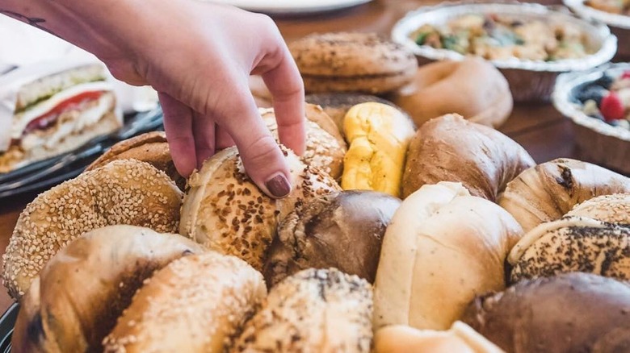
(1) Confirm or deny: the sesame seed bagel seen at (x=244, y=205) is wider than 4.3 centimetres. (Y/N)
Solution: Y
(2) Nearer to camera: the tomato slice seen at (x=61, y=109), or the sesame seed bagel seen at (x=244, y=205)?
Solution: the sesame seed bagel
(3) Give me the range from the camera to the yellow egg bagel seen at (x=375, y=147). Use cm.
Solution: roughly 65.9 centimetres
